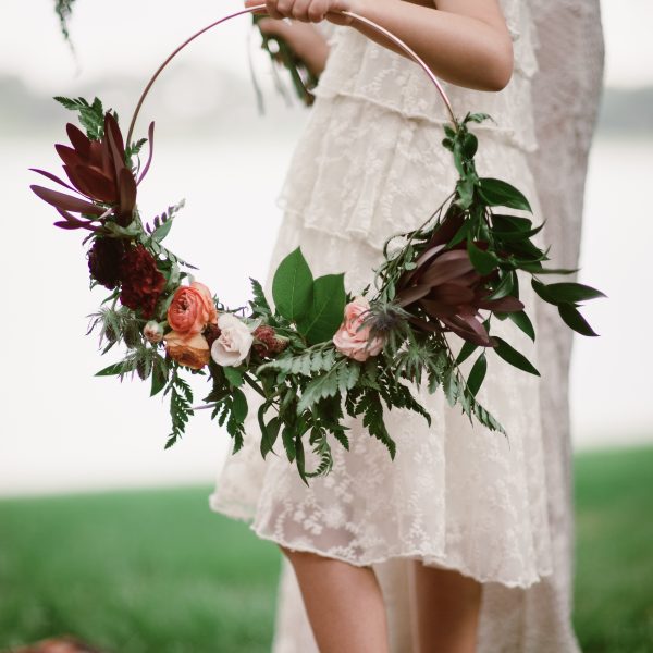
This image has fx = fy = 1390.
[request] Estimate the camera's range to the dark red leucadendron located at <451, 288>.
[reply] The depth is 1.21 m.
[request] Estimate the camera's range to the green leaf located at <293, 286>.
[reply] The depth is 1.27 m.
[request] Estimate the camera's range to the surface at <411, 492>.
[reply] The depth is 1.39 m.
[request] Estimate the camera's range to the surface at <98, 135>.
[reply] The depth is 1.29 m.
